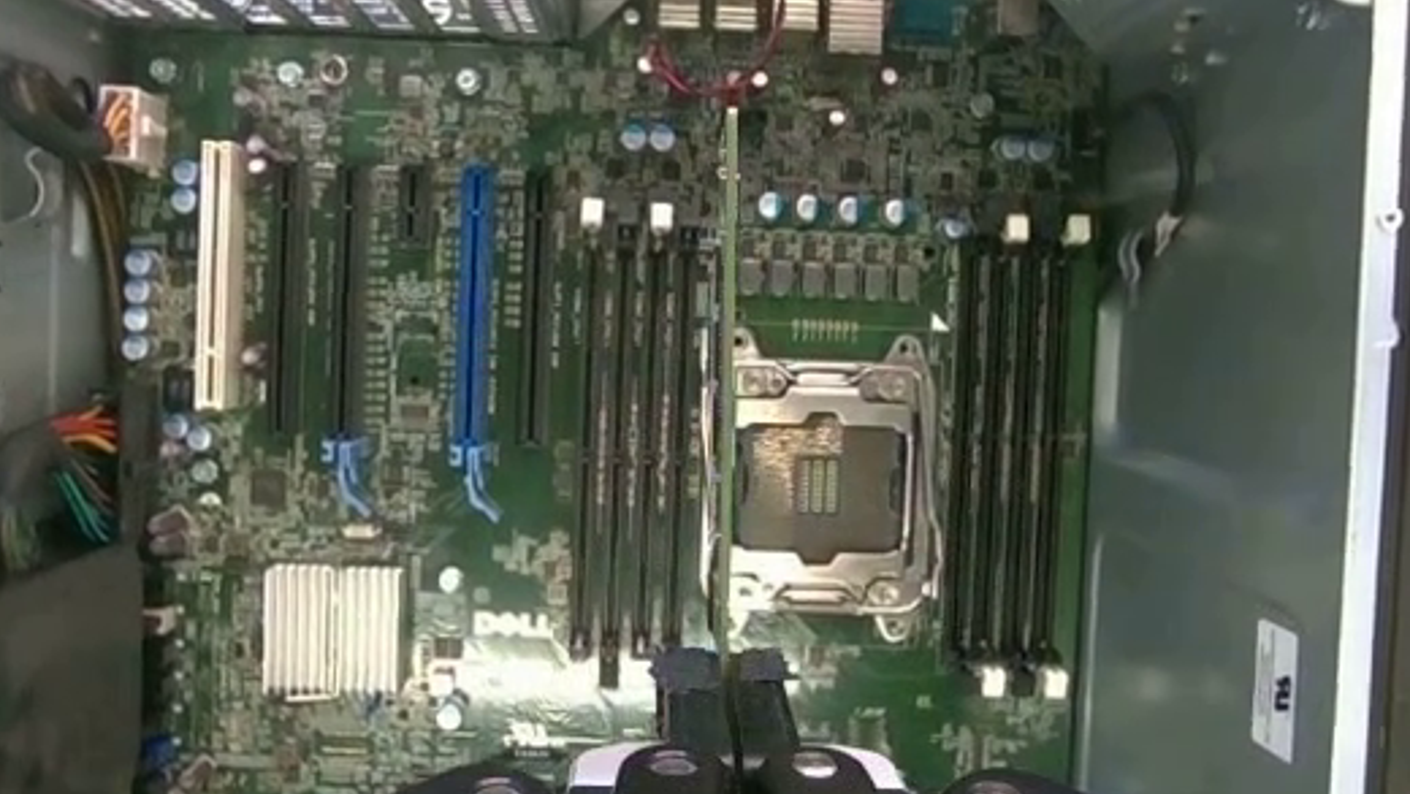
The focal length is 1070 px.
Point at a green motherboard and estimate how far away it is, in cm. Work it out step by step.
Location: (435, 540)
Endpoints: (163, 450), (1088, 398)
Span in the image = √((1088 − 163)² + (450 − 398)²) = 926 px
Physical span ≈ 30.6 cm
Depth = focal length × physical span / span in the image = 1070 × 30.6 / 926 = 35.4 cm
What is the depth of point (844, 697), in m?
0.361
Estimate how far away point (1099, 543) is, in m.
0.355
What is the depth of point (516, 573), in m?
0.358
